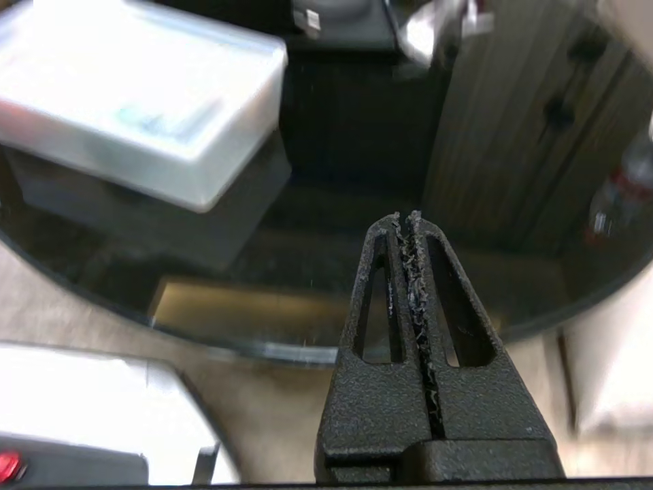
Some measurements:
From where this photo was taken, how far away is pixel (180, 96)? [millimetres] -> 457 millimetres
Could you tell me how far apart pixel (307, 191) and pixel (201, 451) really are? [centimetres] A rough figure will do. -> 29 centimetres
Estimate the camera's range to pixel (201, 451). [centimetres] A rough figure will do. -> 46 centimetres
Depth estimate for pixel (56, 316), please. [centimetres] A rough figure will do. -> 79 centimetres
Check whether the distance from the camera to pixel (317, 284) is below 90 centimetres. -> yep
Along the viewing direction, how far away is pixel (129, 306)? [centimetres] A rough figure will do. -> 38 centimetres
